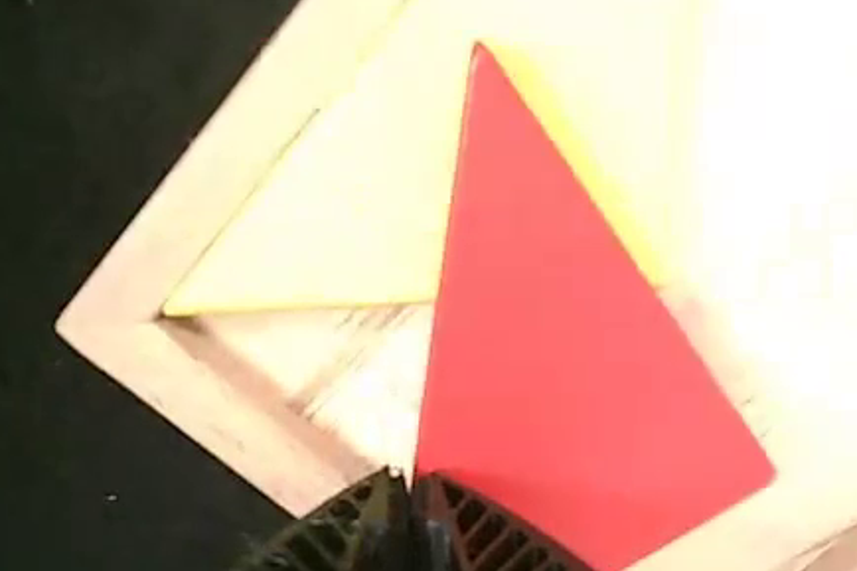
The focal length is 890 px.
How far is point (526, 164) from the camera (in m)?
0.118
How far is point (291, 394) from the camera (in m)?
0.133
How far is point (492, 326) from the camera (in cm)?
12.5
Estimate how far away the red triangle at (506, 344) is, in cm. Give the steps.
Actual size: about 3.5 cm
Edge pixels: (425, 401), (628, 260)
Size in pixels = sqrt((628 - 425)^2 + (401 - 260)^2) = 247 px
Distance from the camera = focal length * actual size / size in pixels = 890 * 3.5 / 247 = 12.6 cm
